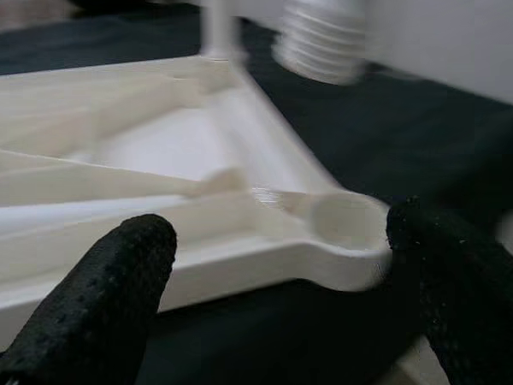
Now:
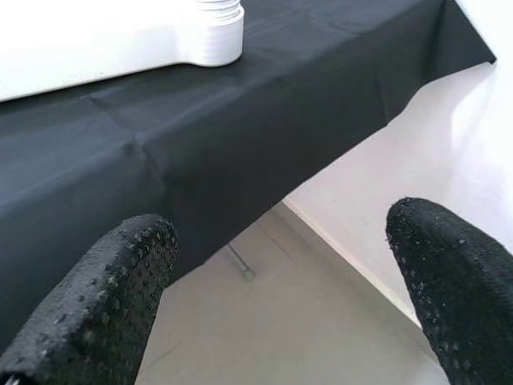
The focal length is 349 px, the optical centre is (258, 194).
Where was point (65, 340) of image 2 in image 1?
on the gripper
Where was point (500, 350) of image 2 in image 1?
on the gripper
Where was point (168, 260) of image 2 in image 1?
on the gripper
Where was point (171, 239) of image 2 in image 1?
on the gripper
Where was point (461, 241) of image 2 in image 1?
on the gripper
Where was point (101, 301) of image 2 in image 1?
on the gripper
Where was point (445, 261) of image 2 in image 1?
on the gripper
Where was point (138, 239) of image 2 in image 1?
on the gripper
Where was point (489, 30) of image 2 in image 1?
out of view
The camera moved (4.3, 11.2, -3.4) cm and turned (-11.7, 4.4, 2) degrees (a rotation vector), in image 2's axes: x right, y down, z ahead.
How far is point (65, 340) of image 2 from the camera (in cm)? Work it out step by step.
In image 1: it moves with the camera, so can't triangulate
Estimated depth ≈ 5.5 cm
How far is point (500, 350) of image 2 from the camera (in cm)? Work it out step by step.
In image 1: it moves with the camera, so can't triangulate
Estimated depth ≈ 6.1 cm
